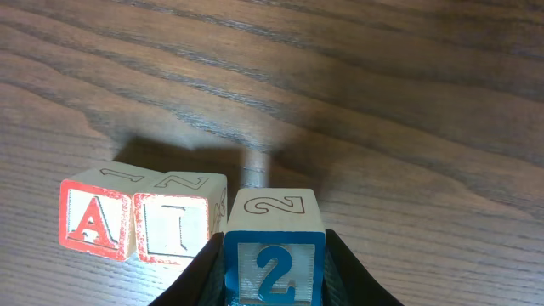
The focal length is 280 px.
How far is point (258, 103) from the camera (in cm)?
12.3
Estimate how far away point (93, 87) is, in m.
0.129
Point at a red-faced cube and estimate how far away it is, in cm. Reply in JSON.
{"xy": [180, 204], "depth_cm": 10.3}
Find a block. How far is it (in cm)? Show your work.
Position in the image: (274, 236)
Opposite edges: (224, 246), (324, 246)
Apparent span = 324 − 224 = 100 px
Actual span ≈ 2.9 cm
Distance from the camera = focal length × actual span ÷ apparent span = 280 × 2.9 ÷ 100 = 8.1 cm
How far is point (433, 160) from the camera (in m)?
0.122
